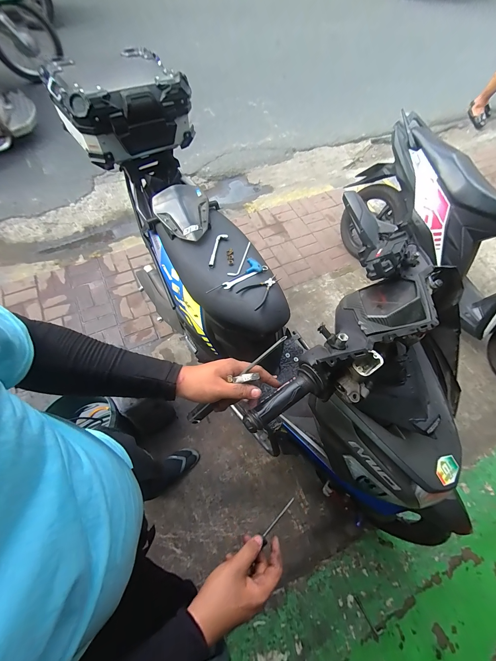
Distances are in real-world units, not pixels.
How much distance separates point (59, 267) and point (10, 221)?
2.148 ft

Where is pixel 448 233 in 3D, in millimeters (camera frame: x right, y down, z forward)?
(1073, -518, 1363)

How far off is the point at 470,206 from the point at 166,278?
155.5 cm

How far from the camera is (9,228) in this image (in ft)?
6.646

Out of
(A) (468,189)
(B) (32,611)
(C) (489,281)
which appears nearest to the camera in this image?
(B) (32,611)

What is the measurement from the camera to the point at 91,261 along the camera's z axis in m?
1.914

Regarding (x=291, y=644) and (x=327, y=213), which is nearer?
(x=291, y=644)

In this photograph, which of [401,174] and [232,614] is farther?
[401,174]

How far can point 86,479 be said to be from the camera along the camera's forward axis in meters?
0.303

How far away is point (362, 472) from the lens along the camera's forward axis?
1.879 ft

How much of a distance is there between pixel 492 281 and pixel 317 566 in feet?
7.605

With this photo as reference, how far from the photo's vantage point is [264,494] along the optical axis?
117.3 cm

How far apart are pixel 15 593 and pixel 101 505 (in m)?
0.110

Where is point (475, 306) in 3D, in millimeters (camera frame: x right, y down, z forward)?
(1307, -138, 1461)

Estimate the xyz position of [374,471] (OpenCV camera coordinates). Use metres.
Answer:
(0.276, 0.306, 0.555)

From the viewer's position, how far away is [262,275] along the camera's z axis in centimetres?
87.7

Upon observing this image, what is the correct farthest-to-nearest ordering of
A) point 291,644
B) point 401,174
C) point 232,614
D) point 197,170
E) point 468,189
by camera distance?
point 197,170, point 401,174, point 468,189, point 291,644, point 232,614

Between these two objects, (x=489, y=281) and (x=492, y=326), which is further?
(x=489, y=281)

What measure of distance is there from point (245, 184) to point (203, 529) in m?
2.632

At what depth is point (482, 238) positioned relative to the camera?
133.9 cm

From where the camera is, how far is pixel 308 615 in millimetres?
944

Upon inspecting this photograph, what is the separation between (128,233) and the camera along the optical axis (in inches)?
85.85

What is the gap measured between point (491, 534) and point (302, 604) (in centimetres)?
85.1
